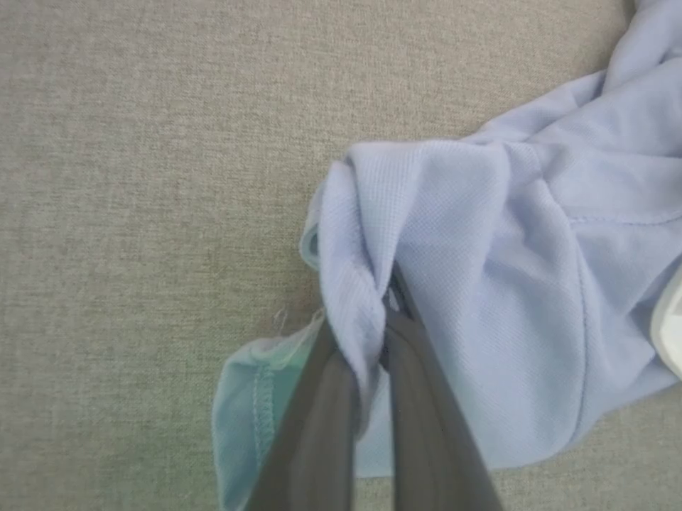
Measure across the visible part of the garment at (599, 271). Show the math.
Physical size ≈ 13.1 cm
Edges: (516, 108), (659, 389)
Size in the image = √((659 - 516)² + (389 - 108)²) = 315 px
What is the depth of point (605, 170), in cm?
12.8
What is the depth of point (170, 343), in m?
0.113
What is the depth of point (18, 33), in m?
0.124
